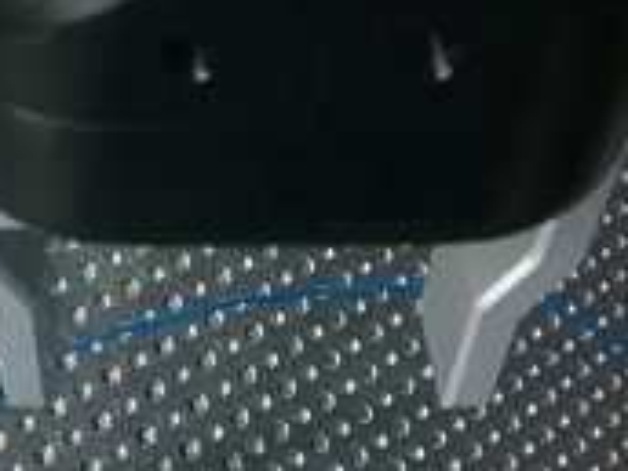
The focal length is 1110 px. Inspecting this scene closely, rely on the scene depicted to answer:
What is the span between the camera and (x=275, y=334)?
489 millimetres

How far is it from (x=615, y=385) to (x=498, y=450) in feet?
0.289

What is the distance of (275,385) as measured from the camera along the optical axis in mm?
481

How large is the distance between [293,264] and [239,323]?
4.3cm

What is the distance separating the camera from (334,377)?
0.497 m

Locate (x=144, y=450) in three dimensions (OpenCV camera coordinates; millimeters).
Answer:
(-68, 87, 438)

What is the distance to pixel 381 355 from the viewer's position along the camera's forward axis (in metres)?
0.515

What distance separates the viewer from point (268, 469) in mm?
467

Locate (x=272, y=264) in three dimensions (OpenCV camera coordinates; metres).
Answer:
(-0.019, 0.013, 0.502)

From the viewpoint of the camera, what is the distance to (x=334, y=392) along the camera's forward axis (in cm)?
49.5

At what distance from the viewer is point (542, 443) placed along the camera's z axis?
1.797ft

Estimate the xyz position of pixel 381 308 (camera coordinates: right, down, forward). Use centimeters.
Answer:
(3.1, 3.4, 52.4)

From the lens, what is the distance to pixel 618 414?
0.580 metres

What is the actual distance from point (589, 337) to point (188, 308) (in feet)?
0.745

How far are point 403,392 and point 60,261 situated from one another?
0.172 meters

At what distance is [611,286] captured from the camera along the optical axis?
1.994 feet
